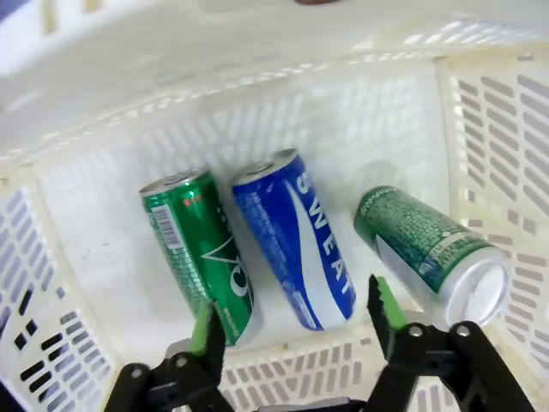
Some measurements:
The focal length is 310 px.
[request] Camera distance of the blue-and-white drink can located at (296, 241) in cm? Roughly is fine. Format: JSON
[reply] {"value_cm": 19}
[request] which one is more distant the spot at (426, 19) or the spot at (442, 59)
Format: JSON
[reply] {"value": "spot at (442, 59)"}
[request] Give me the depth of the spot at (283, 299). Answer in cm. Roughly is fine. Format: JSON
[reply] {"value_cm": 27}
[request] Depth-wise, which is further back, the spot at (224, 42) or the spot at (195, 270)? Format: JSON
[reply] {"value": "spot at (195, 270)"}
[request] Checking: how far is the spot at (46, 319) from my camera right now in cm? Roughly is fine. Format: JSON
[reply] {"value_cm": 20}
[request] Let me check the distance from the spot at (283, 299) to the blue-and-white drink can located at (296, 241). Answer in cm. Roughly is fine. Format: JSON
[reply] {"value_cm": 10}
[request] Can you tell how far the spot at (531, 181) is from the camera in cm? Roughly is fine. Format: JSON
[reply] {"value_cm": 15}
